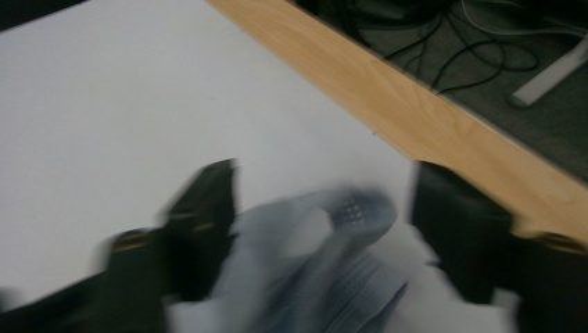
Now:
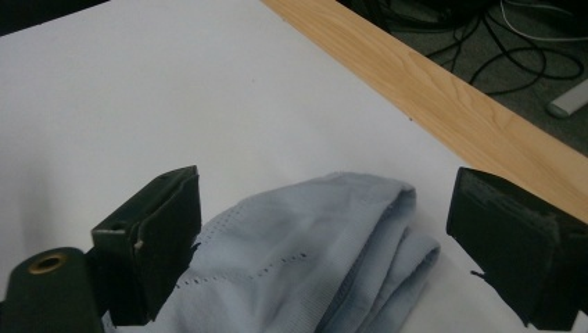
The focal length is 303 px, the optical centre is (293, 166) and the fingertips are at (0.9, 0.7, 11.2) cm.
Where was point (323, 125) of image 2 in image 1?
[287, 143]
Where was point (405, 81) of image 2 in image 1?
[368, 91]
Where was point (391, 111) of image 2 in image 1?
[355, 126]
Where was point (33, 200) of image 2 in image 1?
out of view
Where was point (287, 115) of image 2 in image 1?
[250, 134]
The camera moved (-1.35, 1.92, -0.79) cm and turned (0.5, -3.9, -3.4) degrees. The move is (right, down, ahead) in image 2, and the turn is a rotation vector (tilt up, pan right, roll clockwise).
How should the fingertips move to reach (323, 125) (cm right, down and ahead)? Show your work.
Match in image 1: (287, 143)
Lens distortion: small
Corrected for the turn = (287, 143) rotated by (-0.5, 3.9, 3.4) degrees = (309, 146)
Disparity in y = 146 − 125 = 21 px
Pixels from centre = 146 − 166 = -20 px
Depth = (focal length × move down − pixels from centre × move ahead) ÷ disparity = (303 × 1.92 − (-20) × (-0.79)) ÷ 21 = (581.76 − 15.8) ÷ 21 = 565.96 ÷ 21 = 27.0 cm
Right of the camera = (x − centre x) × depth ÷ focal length = (323 − 293) × 27.0 ÷ 303 = 2.7 cm
Down from the camera = (y − centre y) × depth ÷ focal length = (125 − 166) × 27.0 ÷ 303 = -3.7 cm
From the fingertips = (right, down, depth) − fingertips = (2.7, -3.7, 27.0) − (0.9, 0.7, 11.2) = (1.8, -4.4, 15.8) cm
Between the fingers? no
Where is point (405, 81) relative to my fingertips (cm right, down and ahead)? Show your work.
Match in image 1: (368, 91)
Lens distortion: small
Corrected for the turn = (368, 91) rotated by (-0.5, 3.9, 3.4) degrees = (394, 98)
Disparity in y = 98 − 81 = 17 px
Pixels from centre = 98 − 166 = -68 px
Depth = (focal length × move down − pixels from centre × move ahead) ÷ disparity = (303 × 1.92 − (-68) × (-0.79)) ÷ 17 = (581.76 − 53.72) ÷ 17 = 528.04 ÷ 17 = 31.1 cm
Right of the camera = (x − centre x) × depth ÷ focal length = (405 − 293) × 31.1 ÷ 303 = 11.5 cm
Down from the camera = (y − centre y) × depth ÷ focal length = (81 − 166) × 31.1 ÷ 303 = -8.7 cm
From the fingertips = (right, down, depth) − fingertips = (11.5, -8.7, 31.1) − (0.9, 0.7, 11.2) = (10.6, -9.4, 19.9) cm
Between the fingers? no
